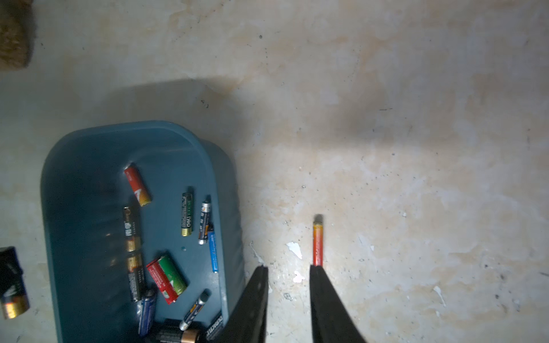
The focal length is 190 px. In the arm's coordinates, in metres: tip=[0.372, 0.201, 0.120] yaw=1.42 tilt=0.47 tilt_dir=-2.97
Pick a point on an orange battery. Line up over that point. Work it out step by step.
Orange battery: at (317, 241)
Spot straight below the gripper: (296, 219)
Offset right in the image ≈ 0.022 m
Offset up in the image ≈ -0.018 m
Image right, in the arm's axes = (cos(yaw), sin(yaw)) = (cos(1.42), sin(1.42)) = (0.150, 0.989)
Image up, in the arm's axes = (-sin(yaw), cos(yaw)) = (-0.989, 0.150)
Move = offset right × image right + offset up × image up = 0.022 × (0.150, 0.989) + (-0.018) × (-0.989, 0.150) = (0.021, 0.019) m
New position = tip + move = (0.372, 0.201) + (0.021, 0.019) = (0.393, 0.220) m
Distance to move = √(0.021² + 0.019²) = 0.028 m
Lined up before the move (within 0.02 m)? 0.028 ≥ 0.02, so no
